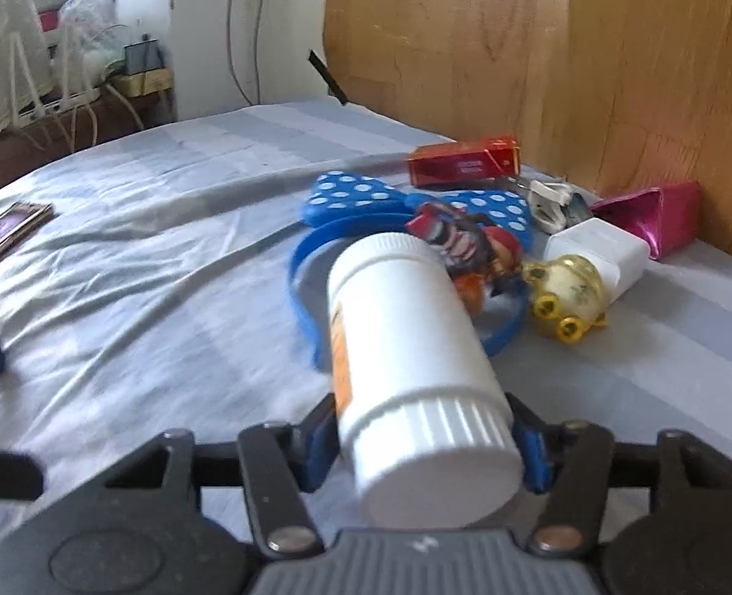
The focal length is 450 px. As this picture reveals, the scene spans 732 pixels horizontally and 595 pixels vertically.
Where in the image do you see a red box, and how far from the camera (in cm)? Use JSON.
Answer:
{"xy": [463, 161], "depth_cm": 32.7}

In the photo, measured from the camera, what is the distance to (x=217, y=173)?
0.373 m

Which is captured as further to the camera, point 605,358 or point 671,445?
point 605,358

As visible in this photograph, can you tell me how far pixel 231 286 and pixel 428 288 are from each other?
136 mm

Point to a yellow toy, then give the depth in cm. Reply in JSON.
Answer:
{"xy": [566, 294], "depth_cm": 18.6}

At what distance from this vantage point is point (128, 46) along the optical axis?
1.914ft

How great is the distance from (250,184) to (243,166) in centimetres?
7.2

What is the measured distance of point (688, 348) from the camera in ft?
0.621

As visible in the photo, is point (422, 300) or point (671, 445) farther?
point (422, 300)

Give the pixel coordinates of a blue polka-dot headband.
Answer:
(402, 209)

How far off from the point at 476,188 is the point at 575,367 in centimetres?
19.0

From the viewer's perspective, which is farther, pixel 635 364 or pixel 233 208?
pixel 233 208

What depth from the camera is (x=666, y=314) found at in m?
0.214

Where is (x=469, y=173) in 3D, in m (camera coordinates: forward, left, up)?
(0.329, -0.077, 0.095)

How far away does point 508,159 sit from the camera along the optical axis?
317 mm

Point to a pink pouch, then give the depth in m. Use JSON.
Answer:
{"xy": [651, 215], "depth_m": 0.271}

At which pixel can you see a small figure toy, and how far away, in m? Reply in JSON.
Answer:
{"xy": [469, 246], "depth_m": 0.185}

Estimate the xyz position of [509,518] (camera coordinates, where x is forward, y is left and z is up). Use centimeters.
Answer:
(11.5, -4.0, -6.4)

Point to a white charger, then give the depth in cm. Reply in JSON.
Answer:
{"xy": [596, 252], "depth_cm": 21.3}

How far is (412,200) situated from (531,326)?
0.122m

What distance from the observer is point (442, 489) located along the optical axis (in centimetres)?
9.1

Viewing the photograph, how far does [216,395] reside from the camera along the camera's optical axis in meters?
0.172

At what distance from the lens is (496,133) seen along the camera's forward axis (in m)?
0.431
